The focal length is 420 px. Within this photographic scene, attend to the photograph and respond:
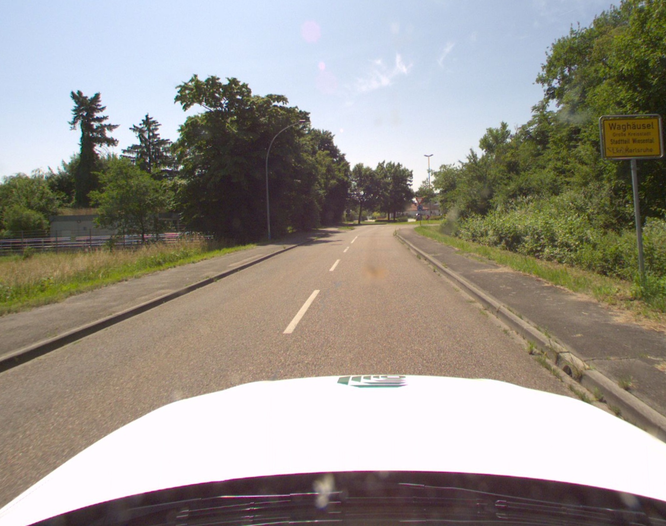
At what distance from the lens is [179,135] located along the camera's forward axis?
32482mm

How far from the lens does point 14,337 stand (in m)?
6.08

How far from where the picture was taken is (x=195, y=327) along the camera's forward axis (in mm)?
6393

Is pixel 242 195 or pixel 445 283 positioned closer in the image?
pixel 445 283

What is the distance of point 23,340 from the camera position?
5.89 metres

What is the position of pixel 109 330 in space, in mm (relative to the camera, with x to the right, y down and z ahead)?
(-3275, 953, 6643)

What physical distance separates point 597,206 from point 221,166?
2384cm

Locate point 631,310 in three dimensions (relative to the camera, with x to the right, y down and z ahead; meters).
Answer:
(4.03, 0.63, 5.45)

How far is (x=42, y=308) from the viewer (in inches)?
316

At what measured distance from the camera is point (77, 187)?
6057cm

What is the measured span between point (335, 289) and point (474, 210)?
26.1 meters

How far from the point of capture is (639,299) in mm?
5699

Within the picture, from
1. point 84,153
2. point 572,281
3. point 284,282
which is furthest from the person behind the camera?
point 84,153

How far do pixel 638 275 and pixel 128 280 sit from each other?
41.5 ft

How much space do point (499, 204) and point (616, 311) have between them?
23.8 metres

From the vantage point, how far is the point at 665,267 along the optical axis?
29.1ft

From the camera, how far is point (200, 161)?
1147 inches

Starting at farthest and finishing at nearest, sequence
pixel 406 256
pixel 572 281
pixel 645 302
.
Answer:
pixel 406 256 > pixel 572 281 > pixel 645 302

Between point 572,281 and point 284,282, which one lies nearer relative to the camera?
point 572,281

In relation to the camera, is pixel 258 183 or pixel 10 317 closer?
pixel 10 317

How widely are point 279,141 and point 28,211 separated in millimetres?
31308

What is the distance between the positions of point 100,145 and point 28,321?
65.5 meters

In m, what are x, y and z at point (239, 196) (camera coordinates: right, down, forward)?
(-6.29, -4.54, 28.84)
